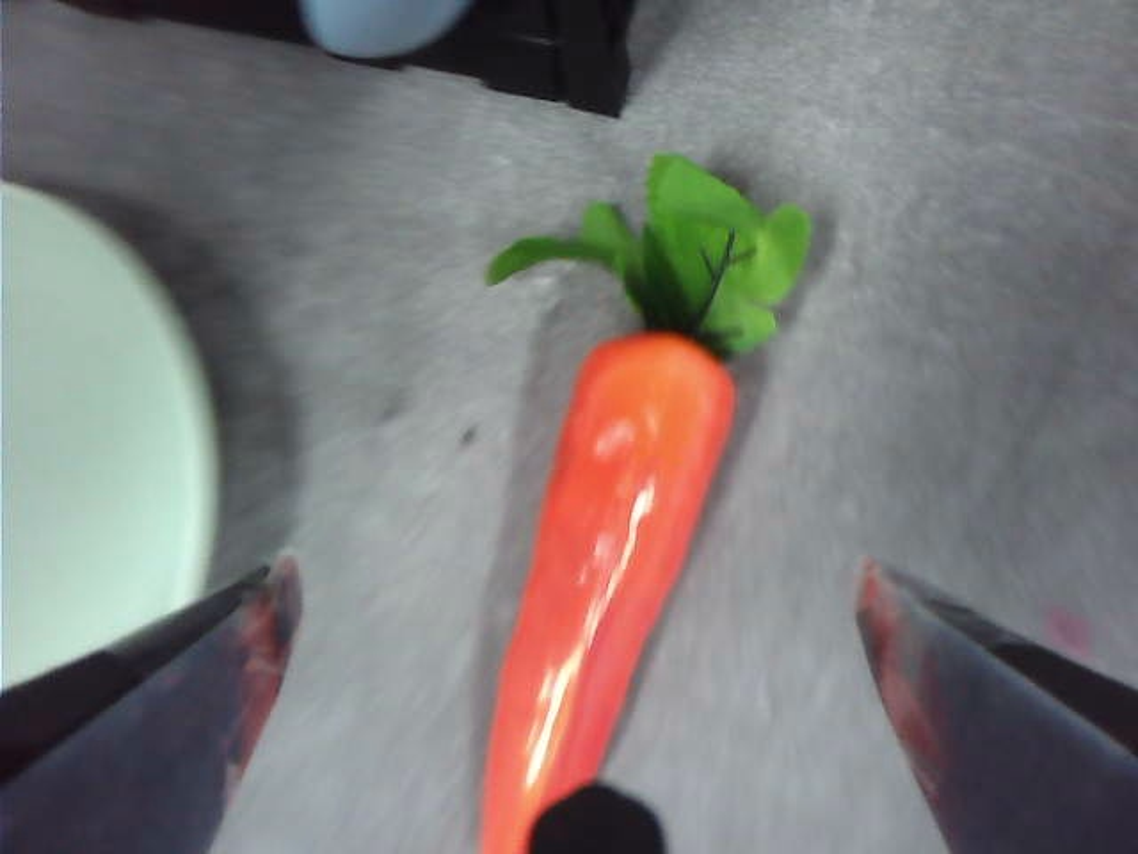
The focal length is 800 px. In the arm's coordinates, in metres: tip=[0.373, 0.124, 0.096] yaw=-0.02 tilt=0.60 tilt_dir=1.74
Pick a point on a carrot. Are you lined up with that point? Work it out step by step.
Carrot: pixel (614, 536)
Where the gripper would land if lowered straight down: (609, 585)
Error right in the image ~ 0.002 m
Error up in the image ~ 0.011 m
Image right, in the arm's axes = (cos(yaw), sin(yaw)) = (cos(-0.02), sin(-0.02)) = (1.000, -0.020)
Image up, in the arm's axes = (-sin(yaw), cos(yaw)) = (0.020, 1.000)
Move = error right * image right + error up * image up = 0.002 * (1.000, -0.020) + 0.011 * (0.020, 1.000) = (0.002, 0.011) m
Target = tip + move = (0.373, 0.124) + (0.002, 0.011) = (0.375, 0.135) m
Length of the move = sqrt(0.002**2 + 0.011**2) = 0.011 m
Lined up (within 0.02 m)? 0.011 < 0.02, so yes
